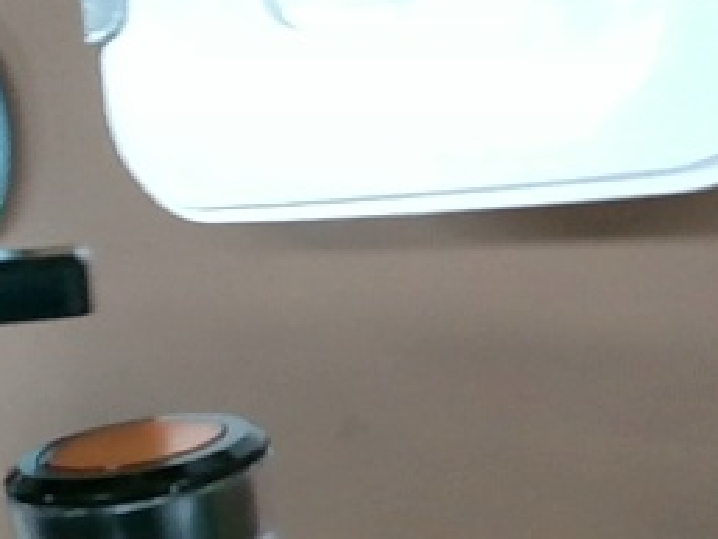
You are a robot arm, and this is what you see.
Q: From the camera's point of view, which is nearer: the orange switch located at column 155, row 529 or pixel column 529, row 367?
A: the orange switch located at column 155, row 529
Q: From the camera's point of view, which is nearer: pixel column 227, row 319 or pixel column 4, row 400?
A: pixel column 227, row 319
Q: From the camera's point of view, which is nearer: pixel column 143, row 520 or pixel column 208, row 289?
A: pixel column 143, row 520
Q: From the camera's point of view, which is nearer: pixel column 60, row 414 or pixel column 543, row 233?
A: pixel column 543, row 233
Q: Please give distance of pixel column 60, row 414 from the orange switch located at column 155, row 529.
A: 0.727 m
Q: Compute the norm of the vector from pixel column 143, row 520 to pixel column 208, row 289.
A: 0.581 m
